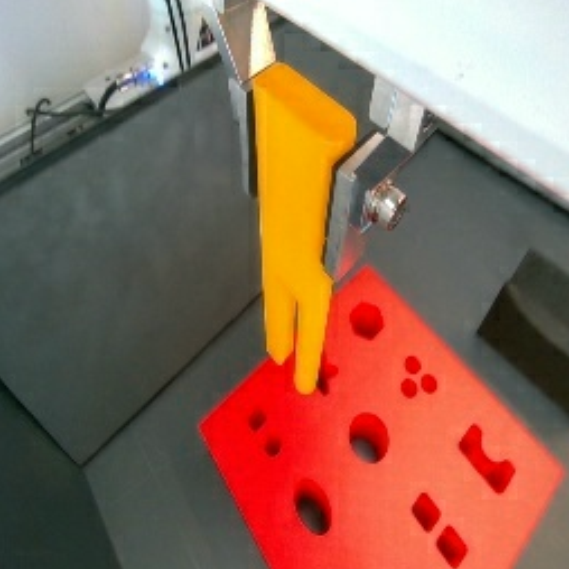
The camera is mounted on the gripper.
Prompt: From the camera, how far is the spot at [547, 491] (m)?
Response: ~0.294 m.

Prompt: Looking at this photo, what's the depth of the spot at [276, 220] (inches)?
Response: ~6.0 in.

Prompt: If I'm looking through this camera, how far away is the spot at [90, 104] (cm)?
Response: ~71.6 cm.

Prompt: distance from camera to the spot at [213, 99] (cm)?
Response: ~41.2 cm.

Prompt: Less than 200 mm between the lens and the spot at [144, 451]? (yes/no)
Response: No.

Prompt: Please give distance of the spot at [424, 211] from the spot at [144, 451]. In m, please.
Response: ~0.444 m.

